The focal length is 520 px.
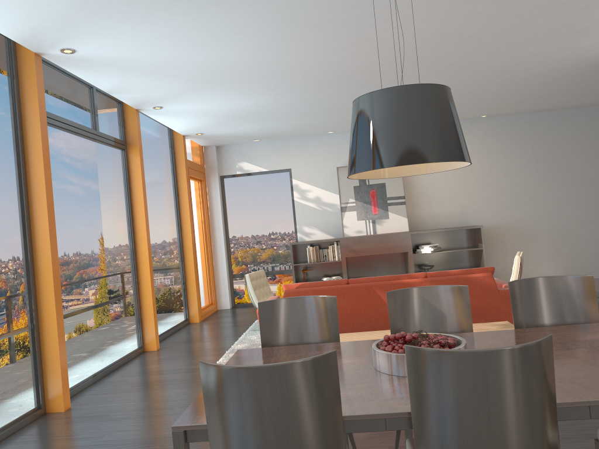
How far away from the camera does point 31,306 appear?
4.47 m

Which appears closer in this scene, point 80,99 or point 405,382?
point 405,382

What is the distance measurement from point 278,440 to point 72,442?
2.78m

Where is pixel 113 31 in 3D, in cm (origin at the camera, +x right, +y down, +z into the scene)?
(-153, -155, 427)

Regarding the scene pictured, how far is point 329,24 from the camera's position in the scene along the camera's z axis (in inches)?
179

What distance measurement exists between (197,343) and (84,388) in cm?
191

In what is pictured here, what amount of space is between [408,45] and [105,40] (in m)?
2.90

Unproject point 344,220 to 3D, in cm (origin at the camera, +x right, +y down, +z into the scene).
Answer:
(83, 0, 957)

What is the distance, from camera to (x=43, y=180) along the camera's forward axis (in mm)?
4527

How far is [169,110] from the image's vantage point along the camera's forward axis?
23.0 feet

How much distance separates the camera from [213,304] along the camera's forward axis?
9.78 meters

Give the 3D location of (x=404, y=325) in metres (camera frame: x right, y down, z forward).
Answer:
(0.62, 0.63, 3.09)

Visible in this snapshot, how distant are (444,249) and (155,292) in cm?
522

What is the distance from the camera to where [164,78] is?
561cm

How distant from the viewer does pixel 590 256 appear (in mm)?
9487

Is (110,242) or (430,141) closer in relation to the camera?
(430,141)

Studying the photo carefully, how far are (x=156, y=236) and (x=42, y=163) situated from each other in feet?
10.4

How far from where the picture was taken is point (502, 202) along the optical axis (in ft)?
31.6

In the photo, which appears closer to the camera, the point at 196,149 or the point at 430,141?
the point at 430,141

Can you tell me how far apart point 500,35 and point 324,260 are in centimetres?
511

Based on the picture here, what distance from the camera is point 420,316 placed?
312cm

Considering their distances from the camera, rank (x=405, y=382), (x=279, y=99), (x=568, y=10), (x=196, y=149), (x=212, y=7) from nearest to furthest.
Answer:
(x=405, y=382)
(x=212, y=7)
(x=568, y=10)
(x=279, y=99)
(x=196, y=149)

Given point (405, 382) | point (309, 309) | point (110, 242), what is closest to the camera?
point (405, 382)
